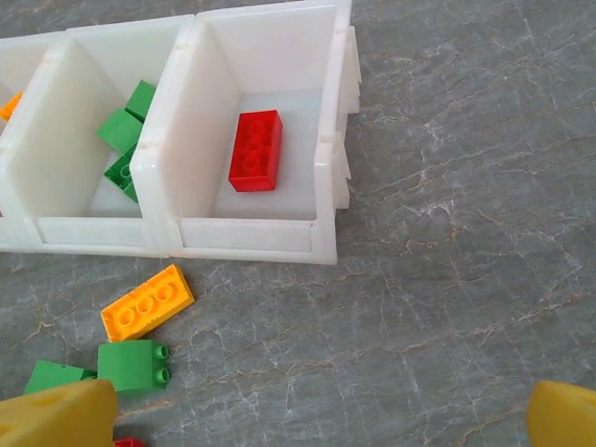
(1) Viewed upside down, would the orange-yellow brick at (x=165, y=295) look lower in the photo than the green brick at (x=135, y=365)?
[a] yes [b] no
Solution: [a] yes
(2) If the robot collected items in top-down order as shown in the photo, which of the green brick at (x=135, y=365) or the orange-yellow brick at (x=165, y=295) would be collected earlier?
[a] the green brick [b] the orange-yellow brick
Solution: [b] the orange-yellow brick
